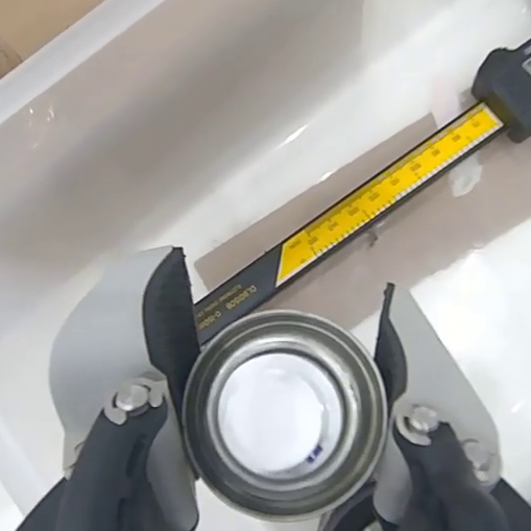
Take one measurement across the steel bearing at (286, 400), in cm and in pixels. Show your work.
Physical size: about 4.4 cm
Edges: (286, 311), (286, 519)
Apparent size = 519 - 311 = 208 px
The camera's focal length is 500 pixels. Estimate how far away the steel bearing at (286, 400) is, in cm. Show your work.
Distance from the camera = focal length * physical size / apparent size = 500 * 4.4 / 208 = 10.6 cm
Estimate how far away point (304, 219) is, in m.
0.205
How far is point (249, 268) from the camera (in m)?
0.197
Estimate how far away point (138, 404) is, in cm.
9.4
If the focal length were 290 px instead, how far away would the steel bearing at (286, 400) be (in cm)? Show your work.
Distance from the camera = focal length * physical size / apparent size = 290 * 4.4 / 208 = 6.1 cm
